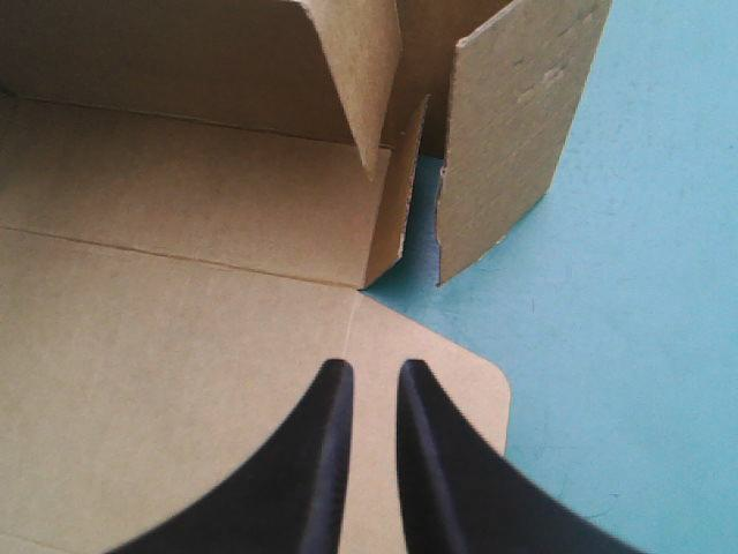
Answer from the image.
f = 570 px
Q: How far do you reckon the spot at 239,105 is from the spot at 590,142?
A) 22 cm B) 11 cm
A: A)
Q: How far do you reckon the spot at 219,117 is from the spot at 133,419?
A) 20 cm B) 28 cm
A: A)
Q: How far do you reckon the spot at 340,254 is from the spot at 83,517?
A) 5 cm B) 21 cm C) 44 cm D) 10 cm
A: B)
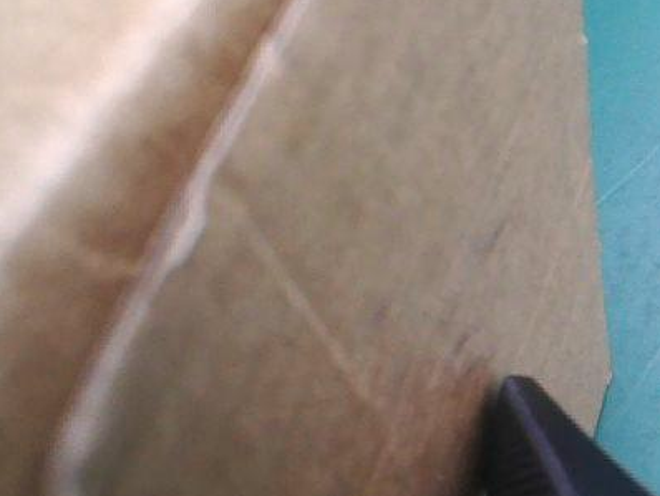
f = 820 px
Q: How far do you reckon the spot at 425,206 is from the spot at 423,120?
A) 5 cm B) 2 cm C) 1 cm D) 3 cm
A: C)
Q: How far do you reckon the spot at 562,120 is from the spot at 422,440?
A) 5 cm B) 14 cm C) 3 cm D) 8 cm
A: A)
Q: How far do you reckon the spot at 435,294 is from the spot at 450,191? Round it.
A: 1 cm
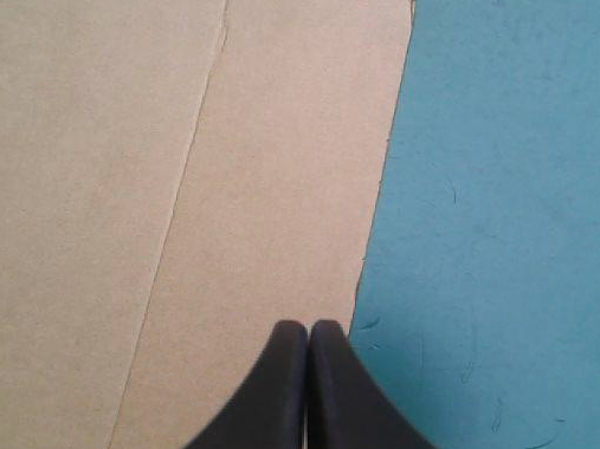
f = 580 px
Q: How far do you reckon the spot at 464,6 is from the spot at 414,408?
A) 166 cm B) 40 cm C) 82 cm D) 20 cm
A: D)
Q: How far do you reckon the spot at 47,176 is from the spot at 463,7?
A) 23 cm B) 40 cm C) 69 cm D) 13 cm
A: A)
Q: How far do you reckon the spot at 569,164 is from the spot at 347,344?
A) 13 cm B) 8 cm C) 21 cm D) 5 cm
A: C)
